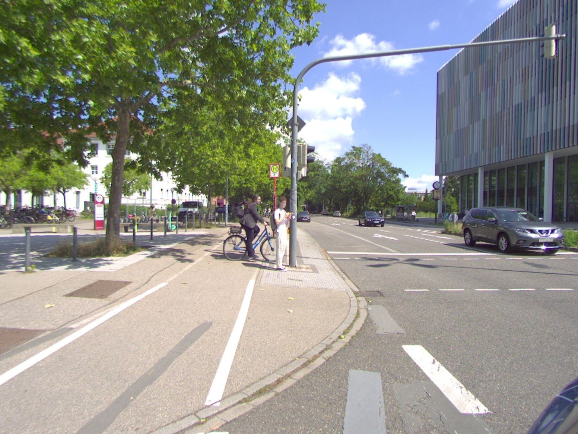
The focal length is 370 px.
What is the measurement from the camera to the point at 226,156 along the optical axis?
2149cm

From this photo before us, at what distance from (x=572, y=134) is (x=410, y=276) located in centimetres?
4182

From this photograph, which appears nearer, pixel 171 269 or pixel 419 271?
pixel 171 269

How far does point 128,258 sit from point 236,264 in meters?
2.75

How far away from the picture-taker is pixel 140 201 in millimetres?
55479

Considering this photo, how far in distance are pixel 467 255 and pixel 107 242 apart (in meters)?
11.7

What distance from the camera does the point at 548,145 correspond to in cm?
4340

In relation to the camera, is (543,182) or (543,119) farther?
(543,182)

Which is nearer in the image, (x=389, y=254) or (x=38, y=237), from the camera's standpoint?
(x=389, y=254)

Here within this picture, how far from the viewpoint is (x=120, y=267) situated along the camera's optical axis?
26.3 feet

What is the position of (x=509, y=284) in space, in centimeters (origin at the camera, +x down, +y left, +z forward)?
(136, -457, 795)

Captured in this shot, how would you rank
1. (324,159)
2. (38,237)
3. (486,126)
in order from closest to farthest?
(38,237)
(486,126)
(324,159)

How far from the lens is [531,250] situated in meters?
14.4

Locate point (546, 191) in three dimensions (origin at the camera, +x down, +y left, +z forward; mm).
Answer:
(-2800, -29783, 44239)

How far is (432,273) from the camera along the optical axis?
9.42 metres

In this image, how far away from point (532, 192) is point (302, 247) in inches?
2057

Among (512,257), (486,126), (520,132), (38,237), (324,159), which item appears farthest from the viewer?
(324,159)

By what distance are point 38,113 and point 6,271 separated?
5.76 metres

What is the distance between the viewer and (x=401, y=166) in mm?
79896

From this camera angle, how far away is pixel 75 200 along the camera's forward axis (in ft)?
161

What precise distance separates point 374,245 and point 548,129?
128ft

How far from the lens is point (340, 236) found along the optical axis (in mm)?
21519

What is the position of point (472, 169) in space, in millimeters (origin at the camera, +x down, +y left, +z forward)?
(-7829, -31438, 64953)
